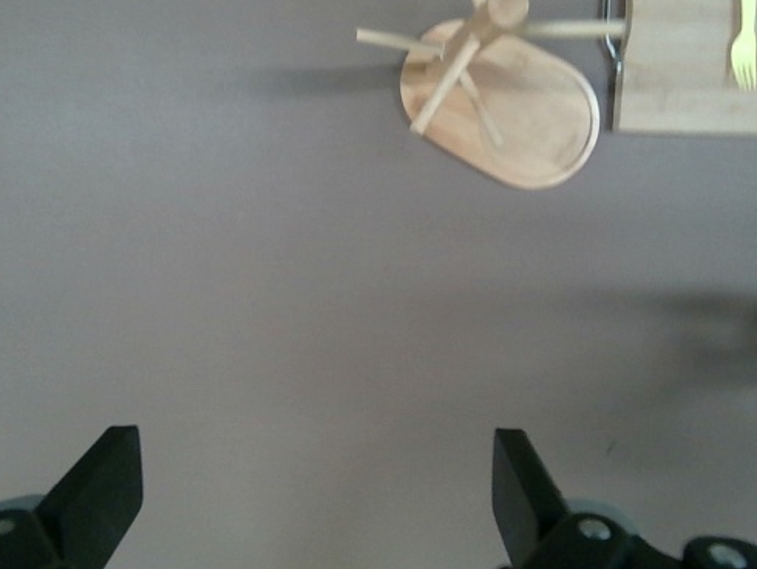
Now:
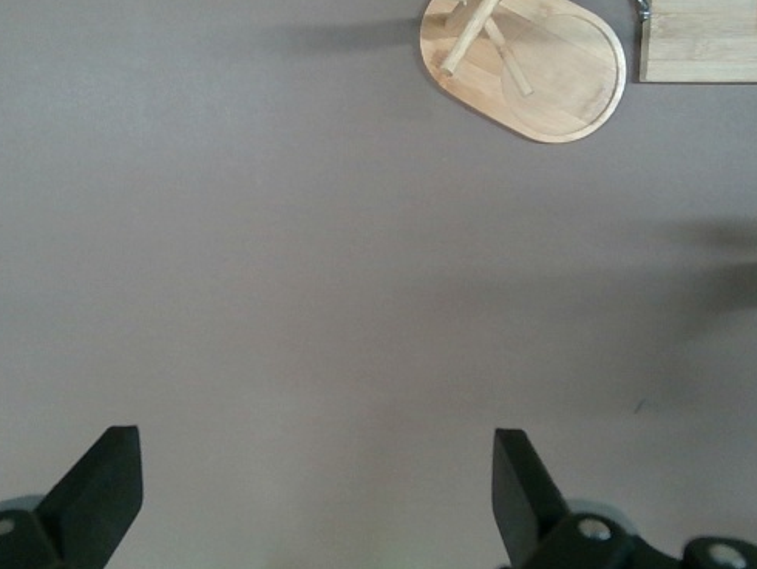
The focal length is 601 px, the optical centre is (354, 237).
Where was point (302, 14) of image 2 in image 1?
[286, 58]
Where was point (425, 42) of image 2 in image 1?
[405, 87]
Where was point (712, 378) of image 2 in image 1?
[683, 420]
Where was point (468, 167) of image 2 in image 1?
[446, 209]
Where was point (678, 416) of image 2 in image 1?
[650, 458]
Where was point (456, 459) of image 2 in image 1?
[430, 497]
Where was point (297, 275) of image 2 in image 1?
[276, 311]
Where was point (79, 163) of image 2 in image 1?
[63, 196]
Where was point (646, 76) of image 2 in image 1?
[619, 125]
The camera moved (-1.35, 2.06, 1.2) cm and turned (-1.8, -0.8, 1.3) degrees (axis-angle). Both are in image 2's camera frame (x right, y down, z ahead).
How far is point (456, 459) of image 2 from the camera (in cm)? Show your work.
In image 1: (430, 497)
Lens distortion: small
Without the rotation = (430, 497) rotated by (1.8, 0.8, -1.3) degrees = (443, 473)
Shift in y = 473 − 459 = 14 px
Pixels from centre = 473 − 237 = 236 px
Depth = (focal length × move down − pixels from centre × move ahead) ÷ shift = (601 × 2.06 − 236 × 1.2) ÷ 14 = (1238.06 − 283.2) ÷ 14 = 954.86 ÷ 14 = 68.2 cm
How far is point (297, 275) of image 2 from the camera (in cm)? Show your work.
In image 1: (276, 311)
Lens distortion: small
Without the rotation = (276, 311) rotated by (1.8, 0.8, -1.3) degrees = (286, 293)
Shift in y = 293 − 275 = 18 px
Pixels from centre = 293 − 237 = 56 px
Depth = (focal length × move down − pixels from centre × move ahead) ÷ shift = (601 × 2.06 − 56 × 1.2) ÷ 18 = (1238.06 − 67.2) ÷ 18 = 1170.86 ÷ 18 = 65.0 cm
